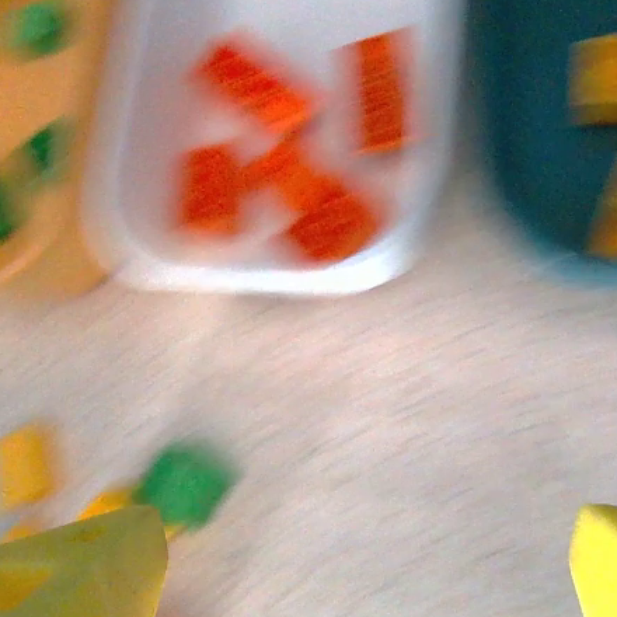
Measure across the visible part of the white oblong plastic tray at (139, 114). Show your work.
Real size ≈ 17.6 cm
Edges: (97, 141), (452, 141)
Size in the image = 452 − 97 = 355 px
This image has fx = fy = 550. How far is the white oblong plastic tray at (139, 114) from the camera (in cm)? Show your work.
Depth = focal length × real size / size in the image = 550 × 17.6 / 355 = 27.3 cm
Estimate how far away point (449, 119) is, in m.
0.286
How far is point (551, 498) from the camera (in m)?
0.239
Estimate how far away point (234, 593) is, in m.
0.272
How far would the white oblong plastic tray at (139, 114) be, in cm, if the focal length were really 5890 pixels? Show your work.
Depth = focal length × real size / size in the image = 5890 × 17.6 / 355 = 292.0 cm
